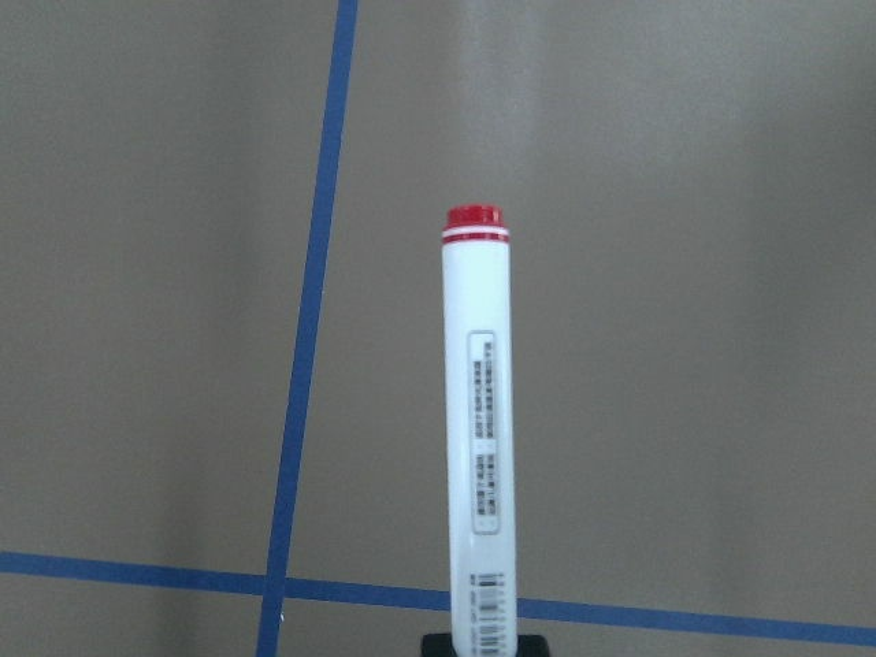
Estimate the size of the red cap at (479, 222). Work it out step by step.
Real span ≈ 1.2 cm
Opposite edges: (447, 224), (502, 222)
Span in the image = √((502 - 447)² + (224 - 222)²) = 55 px
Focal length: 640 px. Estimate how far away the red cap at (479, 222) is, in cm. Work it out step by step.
Depth = focal length × real span / span in the image = 640 × 1.2 / 55 = 14.0 cm
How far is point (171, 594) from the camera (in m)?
0.312
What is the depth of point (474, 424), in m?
0.133
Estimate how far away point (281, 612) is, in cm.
31.7
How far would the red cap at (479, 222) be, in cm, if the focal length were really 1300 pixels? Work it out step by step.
Depth = focal length × real span / span in the image = 1300 × 1.2 / 55 = 28.4 cm
